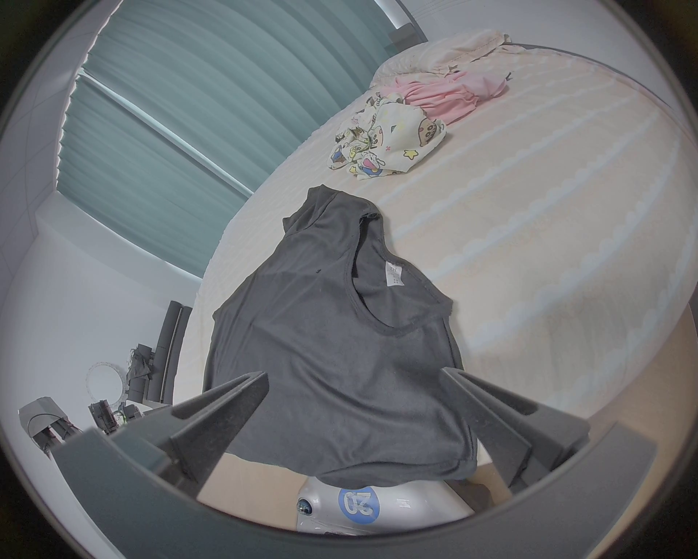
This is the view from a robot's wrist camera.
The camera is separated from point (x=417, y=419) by 13.1 centimeters.
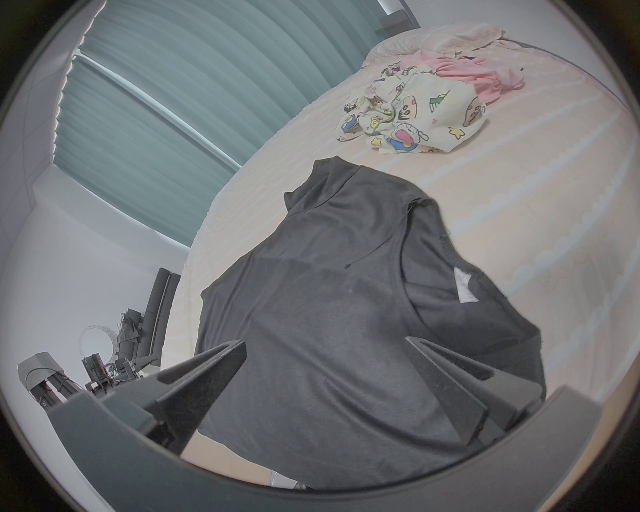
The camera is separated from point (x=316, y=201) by 30.2 centimeters.
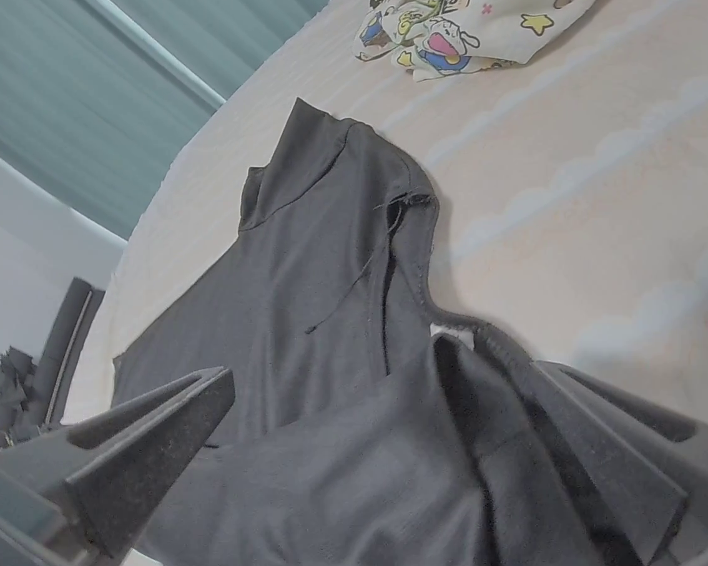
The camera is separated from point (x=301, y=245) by 25.9 centimeters.
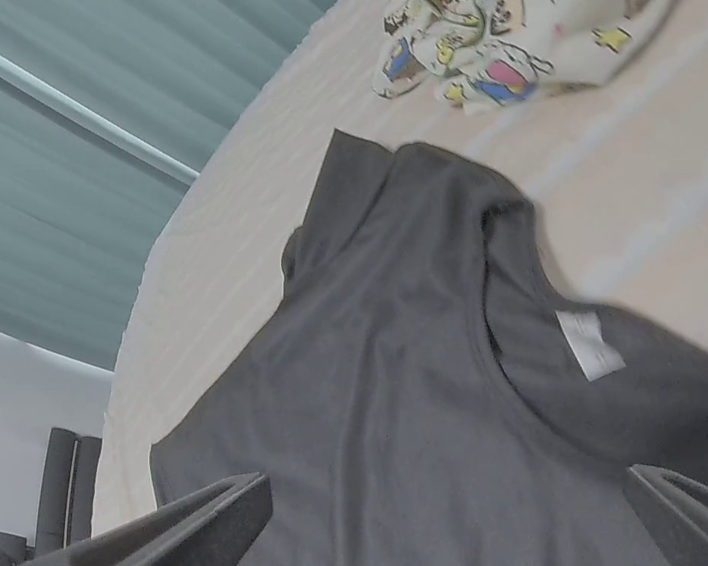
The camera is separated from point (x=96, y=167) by 154.1 centimeters.
